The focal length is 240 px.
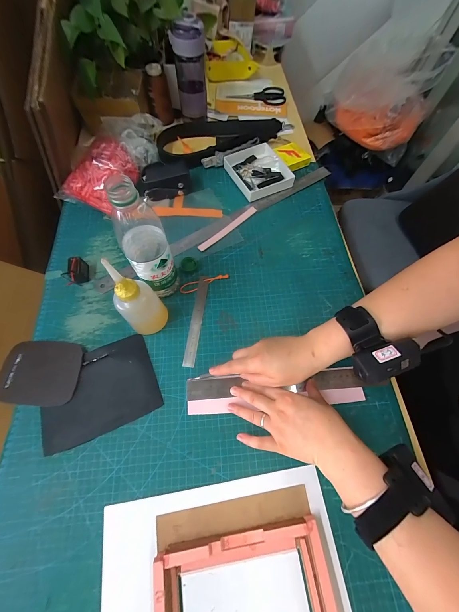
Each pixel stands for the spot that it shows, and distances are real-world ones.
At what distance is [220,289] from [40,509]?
40.8 centimetres

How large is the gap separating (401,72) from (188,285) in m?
1.42

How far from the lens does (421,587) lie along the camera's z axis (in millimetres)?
189

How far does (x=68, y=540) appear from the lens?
0.31 m

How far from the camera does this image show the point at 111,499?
0.33m

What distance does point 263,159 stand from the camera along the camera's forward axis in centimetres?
58.7

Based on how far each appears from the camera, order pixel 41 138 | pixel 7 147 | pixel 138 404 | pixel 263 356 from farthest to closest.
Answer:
pixel 7 147 > pixel 41 138 > pixel 138 404 > pixel 263 356

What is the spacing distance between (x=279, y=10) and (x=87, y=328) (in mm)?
1160

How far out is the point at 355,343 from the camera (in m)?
0.30

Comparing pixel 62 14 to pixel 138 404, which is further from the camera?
pixel 62 14

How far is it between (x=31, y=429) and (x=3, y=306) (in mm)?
250

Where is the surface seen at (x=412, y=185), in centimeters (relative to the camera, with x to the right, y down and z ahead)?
(84.4, -55.8, 112.2)

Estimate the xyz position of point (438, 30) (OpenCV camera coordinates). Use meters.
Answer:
(0.841, -1.108, 0.977)

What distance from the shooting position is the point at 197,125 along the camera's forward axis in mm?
629

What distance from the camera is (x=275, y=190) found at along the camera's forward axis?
1.803 feet

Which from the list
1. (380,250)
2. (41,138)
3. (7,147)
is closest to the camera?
(41,138)

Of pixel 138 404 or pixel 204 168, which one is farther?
pixel 204 168

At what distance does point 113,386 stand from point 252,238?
14.81 inches

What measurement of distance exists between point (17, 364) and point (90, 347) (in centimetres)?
11.4

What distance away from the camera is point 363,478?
0.24 meters

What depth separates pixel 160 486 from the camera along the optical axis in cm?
33.7

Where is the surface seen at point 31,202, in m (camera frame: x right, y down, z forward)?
(-0.529, -0.276, 0.650)
